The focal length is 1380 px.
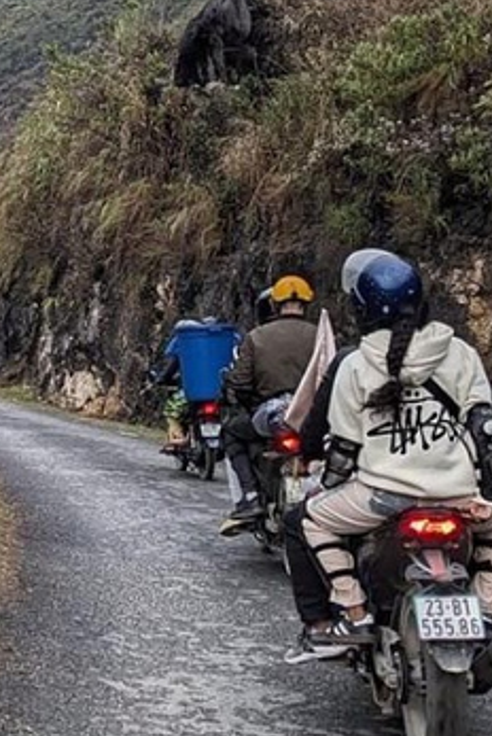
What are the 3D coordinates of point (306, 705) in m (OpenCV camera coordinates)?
(0.26, 1.45, 6.04)

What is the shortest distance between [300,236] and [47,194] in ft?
45.9

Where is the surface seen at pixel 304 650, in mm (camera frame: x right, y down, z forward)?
(257, 1232, 6130)

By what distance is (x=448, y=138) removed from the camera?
16364 millimetres

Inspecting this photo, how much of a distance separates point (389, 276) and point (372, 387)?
17.6 inches

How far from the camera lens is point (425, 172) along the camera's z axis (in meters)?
16.5

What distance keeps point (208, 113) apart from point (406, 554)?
2138 centimetres

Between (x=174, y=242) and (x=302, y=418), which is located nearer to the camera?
(x=302, y=418)

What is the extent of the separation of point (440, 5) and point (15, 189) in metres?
17.8

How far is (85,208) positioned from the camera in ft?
101

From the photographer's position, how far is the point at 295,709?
19.5 ft

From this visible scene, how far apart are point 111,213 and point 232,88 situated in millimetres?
4117

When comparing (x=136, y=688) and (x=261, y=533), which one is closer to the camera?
(x=136, y=688)

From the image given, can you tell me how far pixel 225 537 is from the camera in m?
11.0

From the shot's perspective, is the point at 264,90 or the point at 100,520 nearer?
the point at 100,520

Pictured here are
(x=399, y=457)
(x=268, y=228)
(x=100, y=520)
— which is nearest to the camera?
(x=399, y=457)

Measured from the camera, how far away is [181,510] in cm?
1280

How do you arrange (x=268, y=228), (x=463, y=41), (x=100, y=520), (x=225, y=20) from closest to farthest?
1. (x=100, y=520)
2. (x=463, y=41)
3. (x=268, y=228)
4. (x=225, y=20)

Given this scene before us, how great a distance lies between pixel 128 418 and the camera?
2630 cm

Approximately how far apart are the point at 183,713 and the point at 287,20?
2107 centimetres

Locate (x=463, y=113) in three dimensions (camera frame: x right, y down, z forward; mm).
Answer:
(2616, -3063, 16403)

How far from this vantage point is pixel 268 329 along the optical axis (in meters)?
9.64

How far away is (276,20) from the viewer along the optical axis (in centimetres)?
2588
